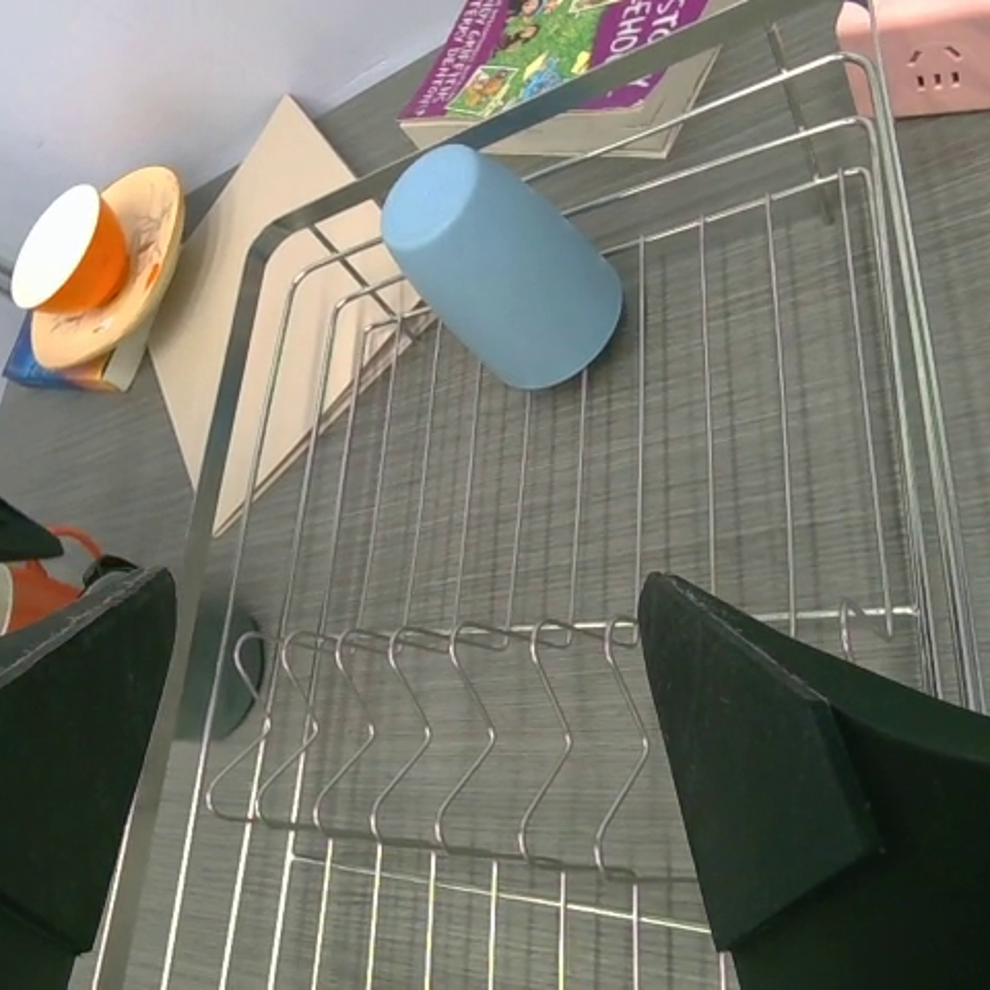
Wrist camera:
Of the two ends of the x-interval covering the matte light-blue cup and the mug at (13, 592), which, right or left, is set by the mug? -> left
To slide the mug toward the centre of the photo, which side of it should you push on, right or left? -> left
